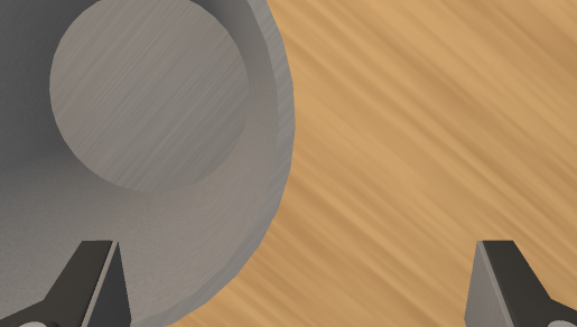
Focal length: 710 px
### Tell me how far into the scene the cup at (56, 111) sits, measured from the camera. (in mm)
205 mm

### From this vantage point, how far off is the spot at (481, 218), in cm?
20.6 cm

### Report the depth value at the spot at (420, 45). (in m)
0.200 m

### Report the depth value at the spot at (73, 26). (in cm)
20.1 cm

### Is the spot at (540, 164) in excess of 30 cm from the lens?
no

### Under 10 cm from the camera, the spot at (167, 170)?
no

